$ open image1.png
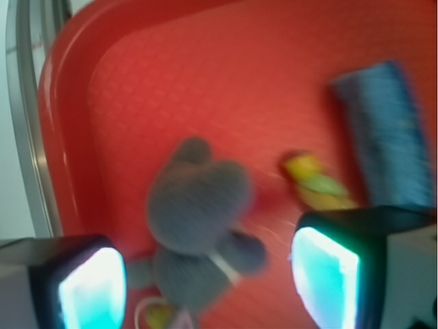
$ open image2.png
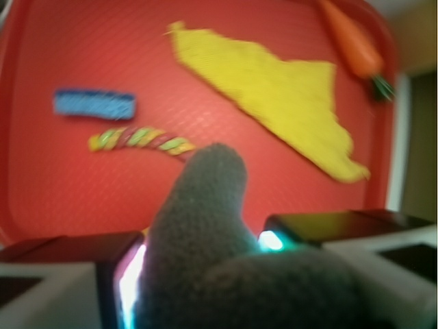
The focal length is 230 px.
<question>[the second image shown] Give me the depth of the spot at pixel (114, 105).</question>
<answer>It's about 0.181 m away.</answer>
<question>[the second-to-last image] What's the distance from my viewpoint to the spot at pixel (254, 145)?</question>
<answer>I'd estimate 0.105 m.</answer>
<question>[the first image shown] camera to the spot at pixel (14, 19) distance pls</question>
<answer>Close to 0.113 m.</answer>
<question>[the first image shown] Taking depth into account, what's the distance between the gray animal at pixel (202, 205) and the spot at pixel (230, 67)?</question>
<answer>Roughly 0.073 m.</answer>
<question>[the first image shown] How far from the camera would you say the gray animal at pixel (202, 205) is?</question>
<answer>0.067 m, roughly.</answer>
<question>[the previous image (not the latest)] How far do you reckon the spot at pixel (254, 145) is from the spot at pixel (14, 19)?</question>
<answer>I'd say 0.153 m.</answer>
